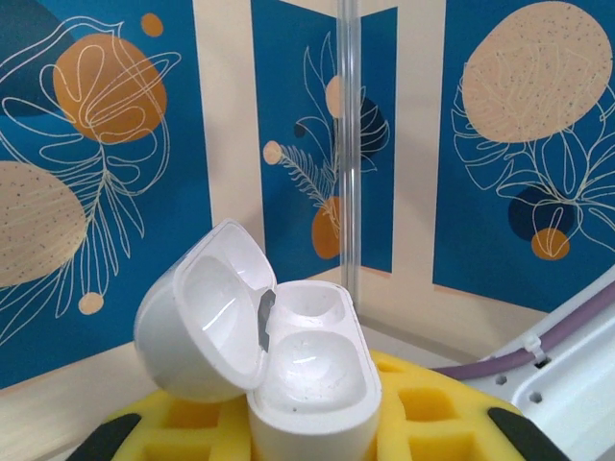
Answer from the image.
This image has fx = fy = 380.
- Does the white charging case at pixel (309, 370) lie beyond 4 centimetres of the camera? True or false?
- true
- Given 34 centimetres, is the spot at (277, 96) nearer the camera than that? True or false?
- false
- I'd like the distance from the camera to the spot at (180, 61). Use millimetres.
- roughly 643 millimetres
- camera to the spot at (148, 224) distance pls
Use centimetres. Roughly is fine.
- roughly 64 centimetres
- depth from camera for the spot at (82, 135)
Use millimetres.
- roughly 555 millimetres
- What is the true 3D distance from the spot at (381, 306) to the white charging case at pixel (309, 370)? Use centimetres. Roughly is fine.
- roughly 97 centimetres
